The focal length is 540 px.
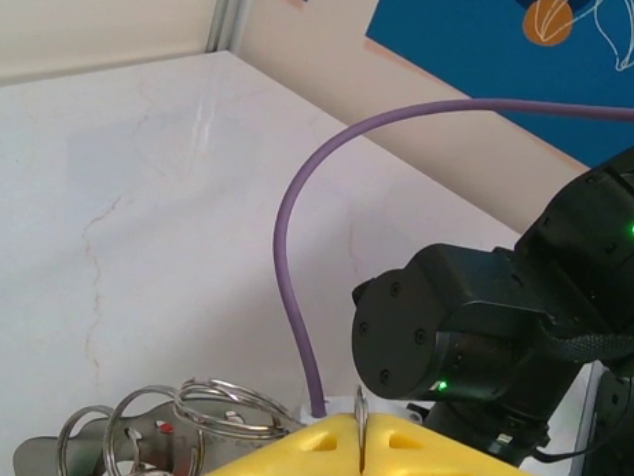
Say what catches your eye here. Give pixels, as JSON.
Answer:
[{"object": "keyring", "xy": [211, 405]}]

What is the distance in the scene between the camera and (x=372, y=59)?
820mm

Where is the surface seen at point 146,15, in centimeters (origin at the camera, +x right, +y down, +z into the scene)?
(-24.4, -31.9, 79.5)

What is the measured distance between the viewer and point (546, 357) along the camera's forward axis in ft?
0.77

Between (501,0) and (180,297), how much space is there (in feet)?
1.82

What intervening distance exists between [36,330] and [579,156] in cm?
66.0

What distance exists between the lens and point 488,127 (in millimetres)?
760

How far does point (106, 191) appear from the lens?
0.55m

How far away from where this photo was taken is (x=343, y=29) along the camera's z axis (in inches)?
32.59

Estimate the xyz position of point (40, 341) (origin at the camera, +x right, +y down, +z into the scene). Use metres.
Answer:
(-0.197, 0.074, 0.399)

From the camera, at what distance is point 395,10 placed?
0.77 m

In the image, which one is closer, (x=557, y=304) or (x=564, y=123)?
(x=557, y=304)

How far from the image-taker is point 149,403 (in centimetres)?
38.9

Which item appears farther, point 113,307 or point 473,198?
point 473,198

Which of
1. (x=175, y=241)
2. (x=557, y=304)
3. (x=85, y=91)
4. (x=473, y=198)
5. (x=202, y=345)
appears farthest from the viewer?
(x=473, y=198)

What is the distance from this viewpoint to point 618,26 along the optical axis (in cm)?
63.1

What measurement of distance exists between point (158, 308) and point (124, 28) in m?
0.49

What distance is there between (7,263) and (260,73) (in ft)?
1.83
